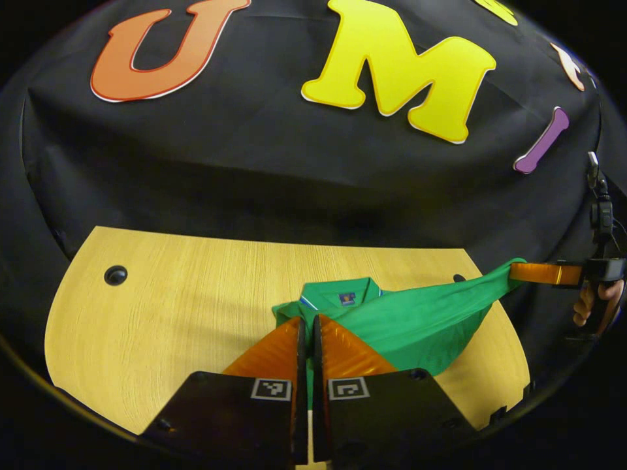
Give me the direct distance from pixel <351, 352> to pixel <203, 96>. In centimeters, please. Answer: 32.0
Range to pixel <339, 373>? In centimeters, please. Answer: 7.5
I'm trying to figure out how much farther back pixel <310, 337> is than pixel <326, 382>. Any idea? In centimeters, please. Answer: 5.2
Report the depth value at pixel <203, 96>. In centimeters, please. Answer: 17.8
distance camera pixel <225, 276>
In centimeters, please. Answer: 32.4
Find the distance between pixel <397, 375> and the camera. In centimeters, please. Answer: 6.2
